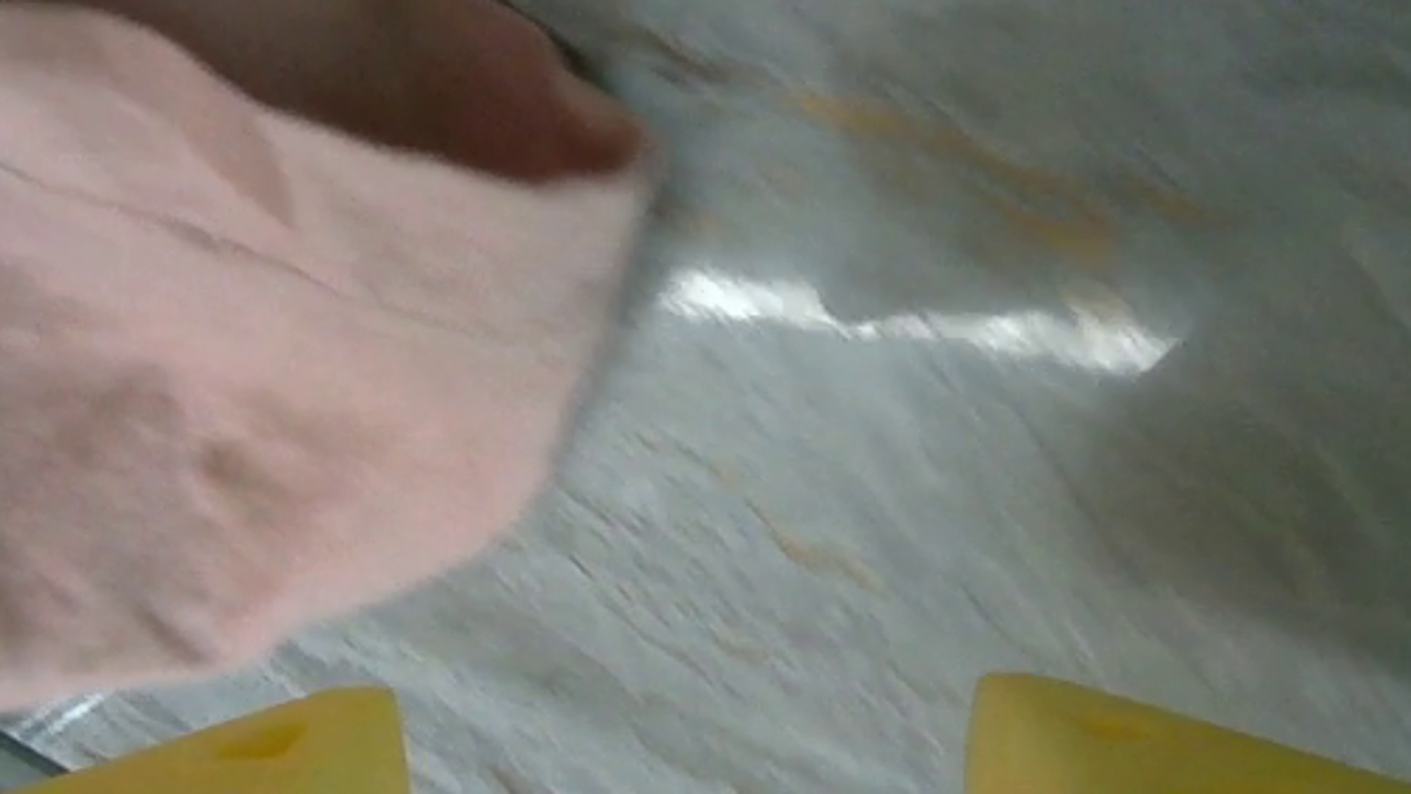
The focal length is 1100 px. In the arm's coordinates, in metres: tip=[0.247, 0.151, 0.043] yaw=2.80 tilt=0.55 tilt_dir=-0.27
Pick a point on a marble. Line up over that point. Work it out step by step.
Marble: at (1080, 7)
Where the gripper would land: (838, 530)
Offset right in the picture ≈ 0.018 m
Offset up in the picture ≈ 0.057 m
Picture right, in the arm's axes = (cos(yaw), sin(yaw)) = (cos(2.80), sin(2.80)) = (-0.942, 0.335)
Picture up, in the arm's axes = (-sin(yaw), cos(yaw)) = (-0.335, -0.942)
Move = offset right × picture right + offset up × picture up = 0.018 × (-0.942, 0.335) + 0.057 × (-0.335, -0.942) = (-0.036, -0.048) m
Target = tip + move = (0.247, 0.151) + (-0.036, -0.048) = (0.211, 0.103) m
Distance to move = √((-0.036)² + (-0.048)²) = 0.060 m
Lined up to begin with (within 0.02 m)? 0.060 ≥ 0.02, so no
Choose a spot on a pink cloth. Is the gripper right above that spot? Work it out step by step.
Pink cloth: at (66, 387)
Where the gripper would land: (838, 530)
Offset right in the picture ≈ -0.095 m
Offset up in the picture ≈ 0.003 m
Picture right, in the arm's axes = (cos(yaw), sin(yaw)) = (cos(2.80), sin(2.80)) = (-0.942, 0.335)
Picture up, in the arm's axes = (-sin(yaw), cos(yaw)) = (-0.335, -0.942)
Move = offset right × picture right + offset up × picture up = -0.095 × (-0.942, 0.335) + 0.003 × (-0.335, -0.942) = (0.088, -0.035) m
Target = tip + move = (0.247, 0.151) + (0.088, -0.035) = (0.335, 0.116) m
Distance to move = √(0.088² + (-0.035)²) = 0.095 m
Lined up (within 0.02 m)? 0.095 ≥ 0.02, so no
